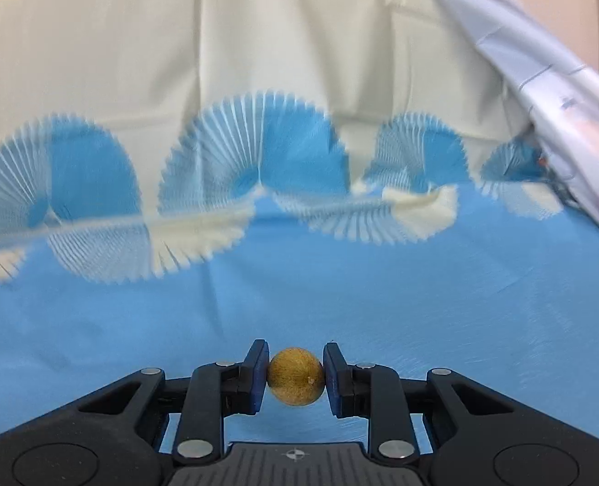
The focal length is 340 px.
Input: What is the depth value of the small round fruit located at [295, 376]?
a: 0.054 m
b: 0.119 m
c: 0.262 m
d: 0.025 m
Output: b
Input: distance camera the spot at [32, 298]
a: 0.441 m
b: 0.269 m
c: 0.164 m
Output: b
Input: depth from camera for the spot at [368, 144]
a: 0.484 m
b: 0.815 m
c: 2.306 m
d: 1.371 m
Output: a
Input: Verify: the spot at [46, 85] has smaller depth from the camera than the spot at [152, 380].
a: Yes
b: No
Output: b
Input: Check whether the distance from the camera to the spot at [489, 263] exceeds 0.74 m.
a: Yes
b: No
Output: b
Input: Could you estimate how far the spot at [477, 269] is from the camera?
a: 0.569 m
b: 0.326 m
Output: b
Input: Find the real distance, not the image one, between the small round fruit located at [295, 376] and the spot at [32, 298].
a: 0.542 m
b: 0.310 m
Output: b
